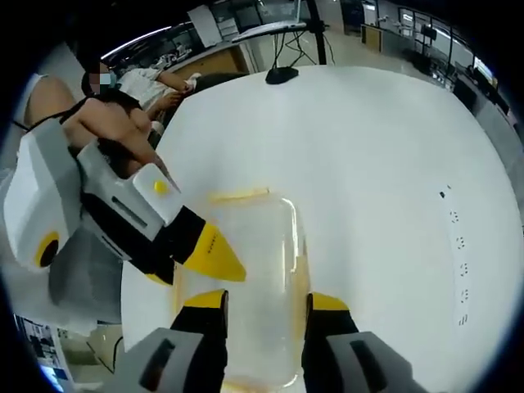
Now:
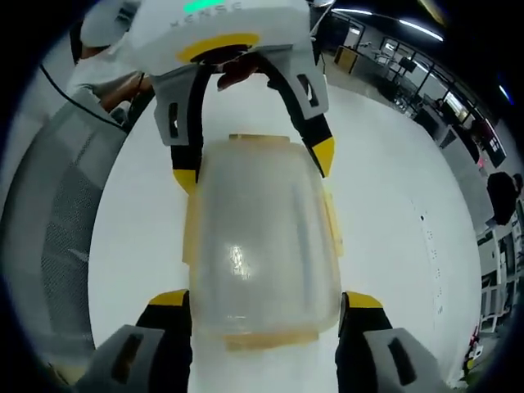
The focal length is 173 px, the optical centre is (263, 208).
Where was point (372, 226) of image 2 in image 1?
[358, 207]
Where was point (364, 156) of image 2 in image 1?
[361, 132]
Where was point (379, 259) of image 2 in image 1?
[363, 247]
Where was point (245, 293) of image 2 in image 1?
hidden
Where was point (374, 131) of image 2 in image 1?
[381, 103]
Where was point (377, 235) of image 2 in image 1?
[363, 218]
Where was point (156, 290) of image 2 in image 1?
hidden
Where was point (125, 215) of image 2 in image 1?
hidden
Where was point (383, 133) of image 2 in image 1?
[394, 104]
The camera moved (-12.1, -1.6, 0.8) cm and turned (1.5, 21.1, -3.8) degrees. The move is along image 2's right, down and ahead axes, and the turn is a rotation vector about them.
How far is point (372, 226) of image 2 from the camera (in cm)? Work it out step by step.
Match in image 1: (358, 207)
Lens distortion: too large to triangulate
Depth by eye ~ 22.0 cm
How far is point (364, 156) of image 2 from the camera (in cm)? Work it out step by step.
Match in image 1: (361, 132)
Lens distortion: too large to triangulate
Depth by eye ~ 28.8 cm
